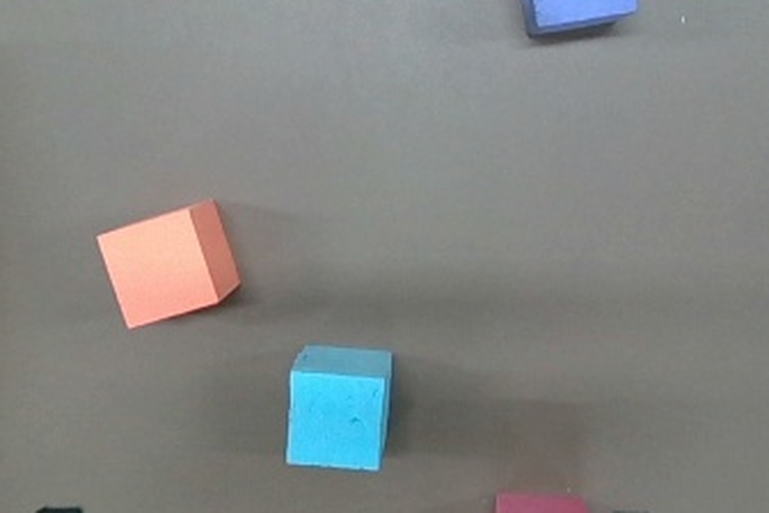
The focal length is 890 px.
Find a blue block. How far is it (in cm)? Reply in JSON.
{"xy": [337, 383], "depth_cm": 53.8}
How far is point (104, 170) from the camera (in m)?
0.59
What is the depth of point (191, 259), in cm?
53.4
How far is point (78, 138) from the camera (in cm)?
59.0
